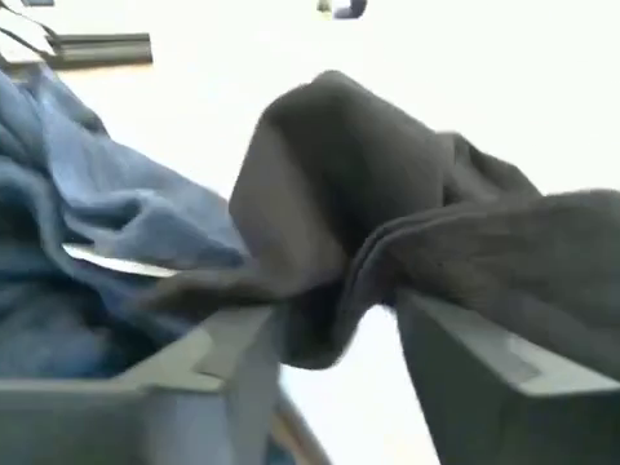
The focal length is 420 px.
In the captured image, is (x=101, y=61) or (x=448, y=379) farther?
(x=101, y=61)

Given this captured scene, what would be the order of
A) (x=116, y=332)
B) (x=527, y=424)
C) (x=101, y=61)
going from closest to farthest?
(x=527, y=424)
(x=116, y=332)
(x=101, y=61)

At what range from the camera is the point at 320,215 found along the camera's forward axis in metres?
0.101

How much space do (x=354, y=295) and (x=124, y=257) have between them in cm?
6.2

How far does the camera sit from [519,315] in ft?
0.297

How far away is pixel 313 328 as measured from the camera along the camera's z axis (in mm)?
103

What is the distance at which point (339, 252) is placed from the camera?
4.00 inches

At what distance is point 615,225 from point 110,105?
19.11 inches

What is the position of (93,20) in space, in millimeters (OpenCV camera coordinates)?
(-313, -307, 591)

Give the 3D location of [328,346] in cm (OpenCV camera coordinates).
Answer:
(0.5, 2.9, 10.7)

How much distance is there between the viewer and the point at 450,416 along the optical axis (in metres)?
0.078

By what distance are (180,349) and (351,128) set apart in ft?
0.200

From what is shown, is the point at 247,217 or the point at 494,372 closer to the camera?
the point at 494,372

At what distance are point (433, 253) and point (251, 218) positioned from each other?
4.1 centimetres

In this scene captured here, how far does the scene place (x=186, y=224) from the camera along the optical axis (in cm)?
11.2

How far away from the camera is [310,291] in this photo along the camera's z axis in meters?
0.095

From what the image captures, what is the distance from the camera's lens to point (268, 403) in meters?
0.091

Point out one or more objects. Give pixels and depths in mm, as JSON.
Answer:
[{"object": "black garment", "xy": [469, 220], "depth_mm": 87}, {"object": "dark blue garment", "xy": [18, 220], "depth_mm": 122}]
